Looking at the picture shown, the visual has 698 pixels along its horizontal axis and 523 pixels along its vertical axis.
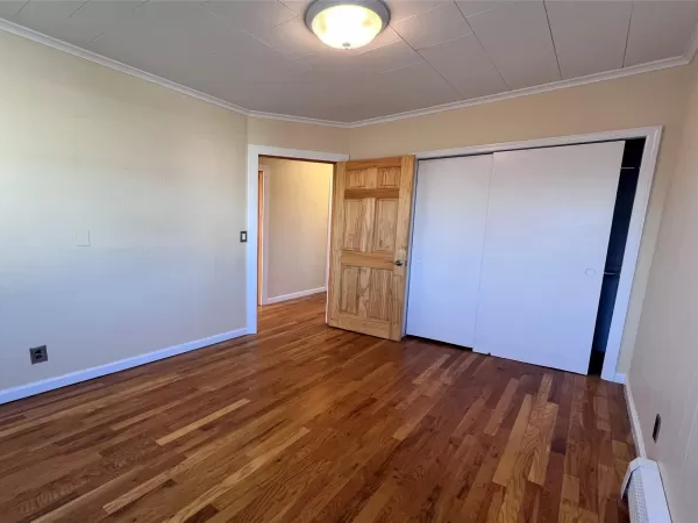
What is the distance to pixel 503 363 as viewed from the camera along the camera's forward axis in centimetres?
324

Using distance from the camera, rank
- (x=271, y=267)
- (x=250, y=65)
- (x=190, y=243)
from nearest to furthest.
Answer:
1. (x=250, y=65)
2. (x=190, y=243)
3. (x=271, y=267)

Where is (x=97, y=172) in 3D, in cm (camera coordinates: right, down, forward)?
(-191, -67, 235)

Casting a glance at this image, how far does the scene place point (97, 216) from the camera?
238cm

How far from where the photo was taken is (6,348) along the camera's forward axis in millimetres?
2038

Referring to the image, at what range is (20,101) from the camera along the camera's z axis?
196cm

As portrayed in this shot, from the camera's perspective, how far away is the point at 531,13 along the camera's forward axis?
6.15ft

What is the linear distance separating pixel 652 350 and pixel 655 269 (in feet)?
2.17

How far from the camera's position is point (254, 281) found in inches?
144

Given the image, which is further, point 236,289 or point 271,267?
point 271,267

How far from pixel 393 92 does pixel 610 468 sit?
3.00 meters

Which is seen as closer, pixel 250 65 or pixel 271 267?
pixel 250 65

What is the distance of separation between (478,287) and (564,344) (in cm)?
85

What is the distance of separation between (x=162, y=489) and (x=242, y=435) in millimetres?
496

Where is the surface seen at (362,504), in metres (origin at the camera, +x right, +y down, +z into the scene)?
(0.05, 1.11, 1.50)

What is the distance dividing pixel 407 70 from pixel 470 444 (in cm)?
260

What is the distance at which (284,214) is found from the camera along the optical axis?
5275 millimetres

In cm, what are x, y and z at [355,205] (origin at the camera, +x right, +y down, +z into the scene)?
(5, -65, 379)

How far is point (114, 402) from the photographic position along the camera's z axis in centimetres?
217

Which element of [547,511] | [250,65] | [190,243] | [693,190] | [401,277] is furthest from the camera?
[401,277]

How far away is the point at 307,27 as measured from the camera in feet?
6.38

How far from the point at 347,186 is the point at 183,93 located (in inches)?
73.7

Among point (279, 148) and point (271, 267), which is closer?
point (279, 148)
